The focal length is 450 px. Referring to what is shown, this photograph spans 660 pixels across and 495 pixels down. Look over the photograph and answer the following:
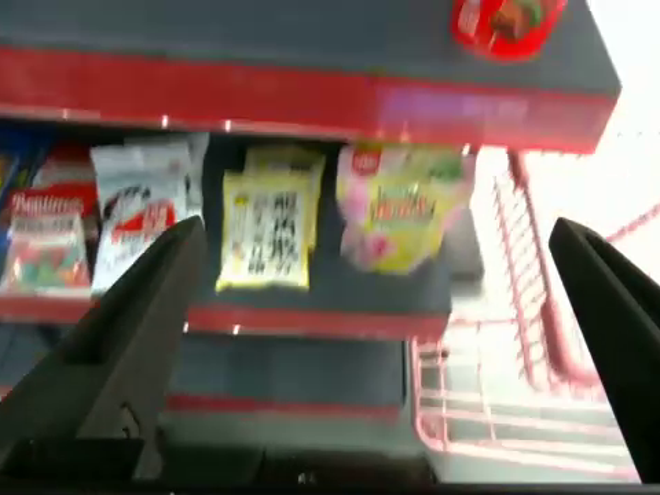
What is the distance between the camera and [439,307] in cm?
65.0

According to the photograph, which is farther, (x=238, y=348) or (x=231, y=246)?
(x=238, y=348)

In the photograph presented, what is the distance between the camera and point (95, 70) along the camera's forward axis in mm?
279

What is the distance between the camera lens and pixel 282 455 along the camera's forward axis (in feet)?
3.33

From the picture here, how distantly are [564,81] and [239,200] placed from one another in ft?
1.63

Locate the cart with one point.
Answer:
[528, 343]

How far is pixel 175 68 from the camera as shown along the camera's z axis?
0.28m

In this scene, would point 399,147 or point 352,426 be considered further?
point 352,426

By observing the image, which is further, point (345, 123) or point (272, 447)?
point (272, 447)

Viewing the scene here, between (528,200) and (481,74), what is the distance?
0.26 m

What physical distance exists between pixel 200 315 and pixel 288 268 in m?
0.14

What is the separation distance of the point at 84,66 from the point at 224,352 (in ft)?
2.63

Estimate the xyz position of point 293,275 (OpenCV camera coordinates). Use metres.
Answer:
(-0.053, 0.041, 0.647)

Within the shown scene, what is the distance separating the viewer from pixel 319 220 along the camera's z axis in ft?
2.32

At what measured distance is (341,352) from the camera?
3.311 feet

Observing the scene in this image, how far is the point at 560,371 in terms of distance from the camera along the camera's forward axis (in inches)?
15.67

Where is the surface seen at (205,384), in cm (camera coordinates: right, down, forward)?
(-26.7, 29.3, 96.9)

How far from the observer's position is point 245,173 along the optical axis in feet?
2.40
